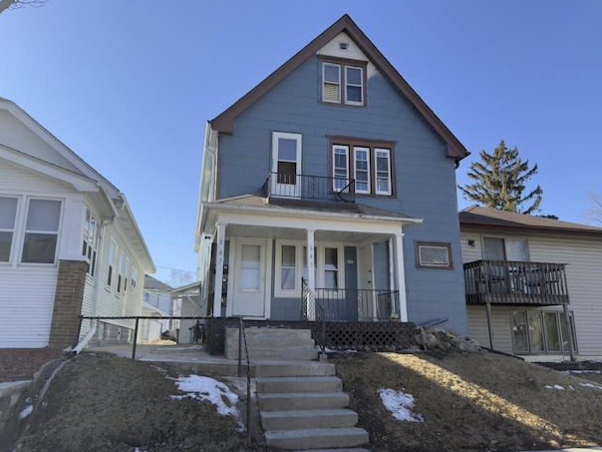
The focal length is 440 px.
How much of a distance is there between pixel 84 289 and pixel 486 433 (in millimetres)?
7409

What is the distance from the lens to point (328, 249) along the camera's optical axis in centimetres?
1248

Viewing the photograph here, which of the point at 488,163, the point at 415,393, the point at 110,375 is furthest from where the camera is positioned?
the point at 488,163

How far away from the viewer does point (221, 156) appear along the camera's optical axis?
464 inches

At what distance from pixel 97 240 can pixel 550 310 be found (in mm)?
14334

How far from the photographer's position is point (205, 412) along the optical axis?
18.2 ft

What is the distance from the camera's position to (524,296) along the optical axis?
44.0 ft

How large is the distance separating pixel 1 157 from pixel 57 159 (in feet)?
6.08

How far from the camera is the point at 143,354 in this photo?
8.16 meters

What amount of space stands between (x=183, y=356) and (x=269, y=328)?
184 cm

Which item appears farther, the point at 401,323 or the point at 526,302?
the point at 526,302

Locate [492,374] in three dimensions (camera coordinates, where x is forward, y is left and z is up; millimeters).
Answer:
(8261, -3598, -2784)

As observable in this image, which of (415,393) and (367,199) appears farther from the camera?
(367,199)

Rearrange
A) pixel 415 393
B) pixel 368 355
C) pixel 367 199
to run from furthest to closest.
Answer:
pixel 367 199 > pixel 368 355 > pixel 415 393

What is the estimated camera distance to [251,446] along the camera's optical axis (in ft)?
17.2

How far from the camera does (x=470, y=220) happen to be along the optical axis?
15073 mm

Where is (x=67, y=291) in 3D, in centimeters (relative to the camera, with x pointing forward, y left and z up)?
(804, 425, -120)

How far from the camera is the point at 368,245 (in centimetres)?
1228

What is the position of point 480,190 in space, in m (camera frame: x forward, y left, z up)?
(36.28, -14.76, 2.94)

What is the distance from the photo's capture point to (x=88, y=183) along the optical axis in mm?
8431

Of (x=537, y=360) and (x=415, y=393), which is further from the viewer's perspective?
(x=537, y=360)

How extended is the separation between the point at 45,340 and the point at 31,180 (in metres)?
3.03

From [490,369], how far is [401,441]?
3.56m
